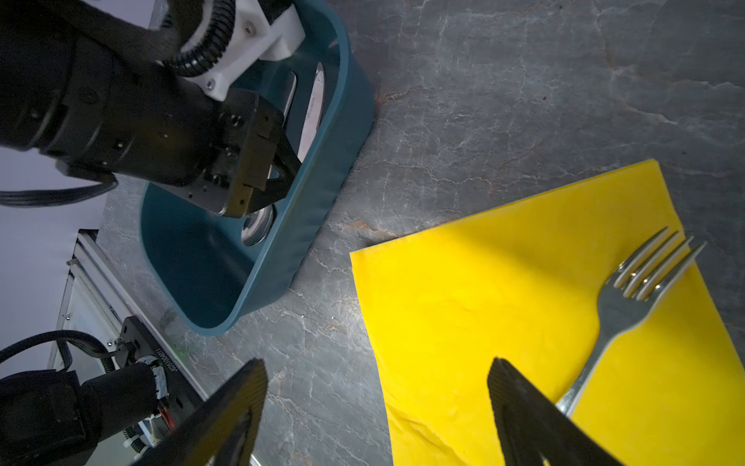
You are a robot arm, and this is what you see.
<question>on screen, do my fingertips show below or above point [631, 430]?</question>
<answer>Above.</answer>
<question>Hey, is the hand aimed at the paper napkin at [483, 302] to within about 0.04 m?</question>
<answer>Nope.</answer>
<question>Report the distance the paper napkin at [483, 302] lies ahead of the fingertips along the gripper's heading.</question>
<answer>~7.4 cm.</answer>
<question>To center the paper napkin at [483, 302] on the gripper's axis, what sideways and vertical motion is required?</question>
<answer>7.4 cm to the right, then 3.7 cm down.</answer>
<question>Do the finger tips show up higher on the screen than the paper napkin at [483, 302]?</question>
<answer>Nope.</answer>
